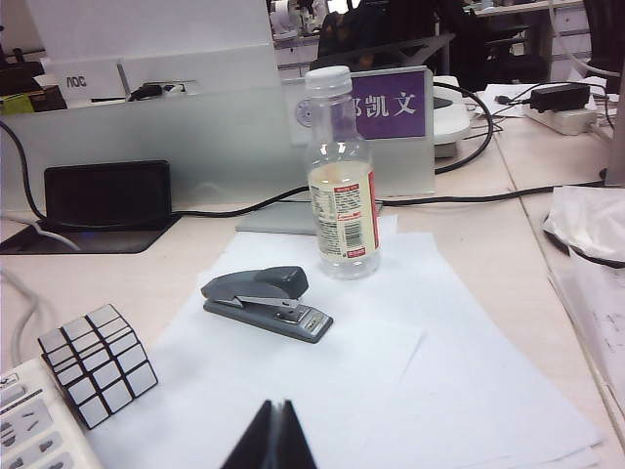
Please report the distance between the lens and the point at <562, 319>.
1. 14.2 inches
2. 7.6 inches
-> 1. 14.2 inches
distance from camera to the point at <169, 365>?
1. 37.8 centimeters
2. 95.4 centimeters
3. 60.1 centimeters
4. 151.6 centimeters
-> 1. 37.8 centimeters
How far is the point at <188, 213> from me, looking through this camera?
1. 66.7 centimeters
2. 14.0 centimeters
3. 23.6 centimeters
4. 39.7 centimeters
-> 1. 66.7 centimeters
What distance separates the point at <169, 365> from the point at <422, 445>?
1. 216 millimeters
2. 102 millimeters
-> 1. 216 millimeters
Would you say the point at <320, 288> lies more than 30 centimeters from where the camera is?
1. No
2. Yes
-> 2. Yes
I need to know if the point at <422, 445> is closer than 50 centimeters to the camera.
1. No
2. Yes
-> 2. Yes
